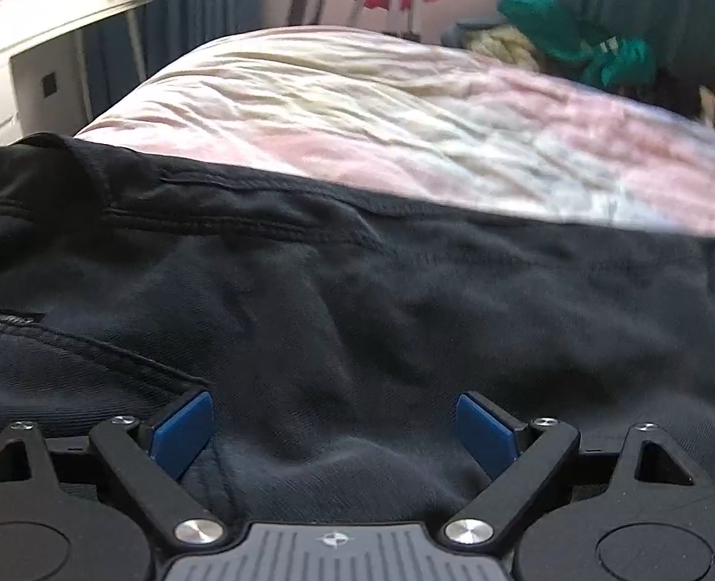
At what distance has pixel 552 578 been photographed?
0.163 feet

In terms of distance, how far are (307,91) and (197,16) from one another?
155.4 centimetres

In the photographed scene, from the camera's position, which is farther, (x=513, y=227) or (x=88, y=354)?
(x=513, y=227)

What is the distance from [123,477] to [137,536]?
0.020 meters

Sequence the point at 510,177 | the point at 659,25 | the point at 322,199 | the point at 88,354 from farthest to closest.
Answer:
1. the point at 659,25
2. the point at 510,177
3. the point at 322,199
4. the point at 88,354

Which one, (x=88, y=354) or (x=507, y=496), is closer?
(x=507, y=496)

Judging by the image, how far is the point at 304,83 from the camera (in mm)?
468

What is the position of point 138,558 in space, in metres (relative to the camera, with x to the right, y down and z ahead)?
(-0.030, 0.037, 0.051)

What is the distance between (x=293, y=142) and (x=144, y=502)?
34.1 centimetres

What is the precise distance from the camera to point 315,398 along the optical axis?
0.174 m

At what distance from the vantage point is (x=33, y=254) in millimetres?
191

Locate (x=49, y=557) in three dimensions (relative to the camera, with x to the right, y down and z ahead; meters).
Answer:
(-0.043, 0.038, 0.046)

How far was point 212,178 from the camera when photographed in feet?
0.788

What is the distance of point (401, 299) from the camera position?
0.214m

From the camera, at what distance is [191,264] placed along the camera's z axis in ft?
0.675

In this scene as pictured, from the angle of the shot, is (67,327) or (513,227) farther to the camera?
(513,227)

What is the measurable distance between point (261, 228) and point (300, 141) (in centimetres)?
16.7

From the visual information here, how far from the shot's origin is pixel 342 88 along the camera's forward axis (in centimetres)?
47.4

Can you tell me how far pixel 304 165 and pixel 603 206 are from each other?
0.911 feet

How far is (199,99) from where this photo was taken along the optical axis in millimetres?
420

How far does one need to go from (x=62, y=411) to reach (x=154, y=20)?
199.0 centimetres

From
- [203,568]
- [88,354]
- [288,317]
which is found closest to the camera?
[203,568]

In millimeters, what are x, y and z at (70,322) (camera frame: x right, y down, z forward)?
(-119, 14, 167)
